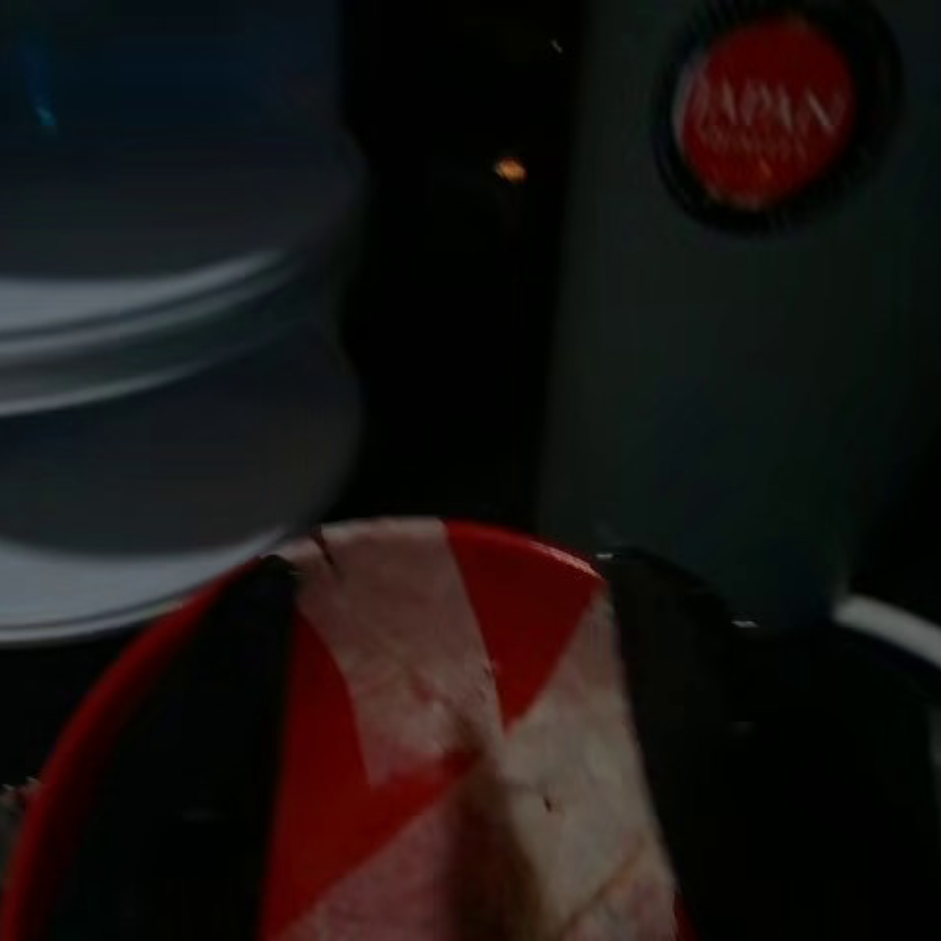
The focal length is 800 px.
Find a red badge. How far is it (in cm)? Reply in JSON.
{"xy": [765, 106], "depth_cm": 16.2}
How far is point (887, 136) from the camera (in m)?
0.15
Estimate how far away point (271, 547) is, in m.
0.27
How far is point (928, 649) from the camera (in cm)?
25.2
